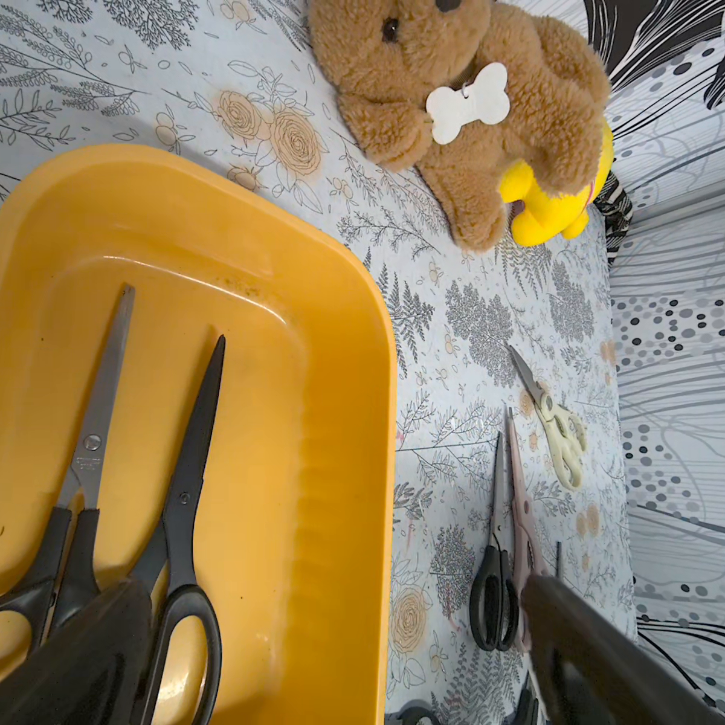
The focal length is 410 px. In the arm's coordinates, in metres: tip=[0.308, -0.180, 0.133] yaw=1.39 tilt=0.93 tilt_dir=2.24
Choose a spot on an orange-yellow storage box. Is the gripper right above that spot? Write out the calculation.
Orange-yellow storage box: pixel (330, 388)
Going straight down, the gripper lands at: (157, 525)
Error right in the image ≈ 0.085 m
Error up in the image ≈ 0.061 m
Image right, in the arm's axes = (cos(yaw), sin(yaw)) = (cos(1.39), sin(1.39)) = (0.180, 0.984)
Image up, in the arm's axes = (-sin(yaw), cos(yaw)) = (-0.984, 0.180)
Move = error right × image right + error up × image up = 0.085 × (0.180, 0.984) + 0.061 × (-0.984, 0.180) = (-0.045, 0.095) m
New position = tip + move = (0.308, -0.180) + (-0.045, 0.095) = (0.263, -0.085) m
Length of the move = √((-0.045)² + 0.095²) = 0.105 m
Lined up (within 0.02 m)? 0.105 ≥ 0.02, so no
